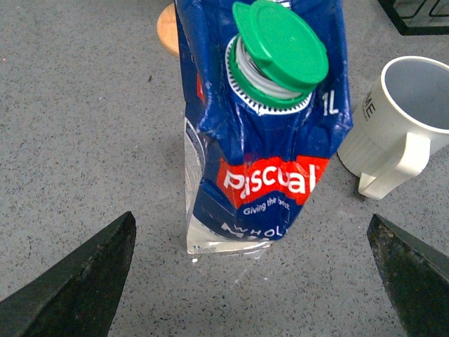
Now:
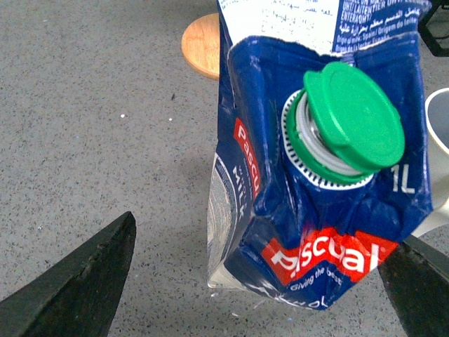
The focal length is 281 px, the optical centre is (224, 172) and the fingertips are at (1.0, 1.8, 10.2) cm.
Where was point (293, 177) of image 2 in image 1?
[235, 103]
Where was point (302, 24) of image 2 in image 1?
out of view
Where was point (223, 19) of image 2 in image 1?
out of view
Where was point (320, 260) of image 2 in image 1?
[271, 189]
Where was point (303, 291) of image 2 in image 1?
[256, 217]
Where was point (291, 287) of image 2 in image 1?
[244, 211]
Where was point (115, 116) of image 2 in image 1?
[93, 99]
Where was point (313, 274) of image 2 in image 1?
[265, 201]
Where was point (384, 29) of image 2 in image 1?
out of view
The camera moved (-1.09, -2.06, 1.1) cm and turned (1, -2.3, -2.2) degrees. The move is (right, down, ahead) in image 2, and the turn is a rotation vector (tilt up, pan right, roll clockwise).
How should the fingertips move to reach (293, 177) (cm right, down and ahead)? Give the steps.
In image 1: (235, 103)
Lens distortion: small
Corrected for the turn = (235, 103) rotated by (-1, 2.3, 2.2) degrees = (249, 109)
Parallax in y = 109 - 177 = -68 px
Pixels from centre = 109 - 172 = -63 px
Depth = (focal length * move down - pixels from centre * move ahead) / parallax = (281 * (-2.06) - (-63) * 1.1) / (-68) = (-578.86 - (-69.3)) / (-68) = -509.56 / (-68) = 7.5 cm
Right of the camera = (x - centre x) * depth / focal length = (293 - 224) * 7.5 / 281 = 1.8 cm
Down from the camera = (y - centre y) * depth / focal length = (177 - 172) * 7.5 / 281 = 0.1 cm
From the fingertips = (right, down, depth) - fingertips = (1.8, 0.1, 7.5) - (1.0, 1.8, 10.2) = (0.8, -1.7, -2.7) cm
Between the fingers? no
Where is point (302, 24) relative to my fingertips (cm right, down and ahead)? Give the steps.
In image 1: out of view, so can't triangulate
Estimated depth ~ 8.3 cm
Right of the camera = (x - centre x) * depth / focal length = (302 - 224) * 8.3 / 281 = 2.3 cm
Down from the camera = (y - centre y) * depth / focal length = (24 - 172) * 8.3 / 281 = -4.4 cm
From the fingertips = (right, down, depth) - fingertips = (2.3, -4.4, 8.3) - (1.0, 1.8, 10.2) = (1.3, -6.2, -1.9) cm
Between the fingers? no
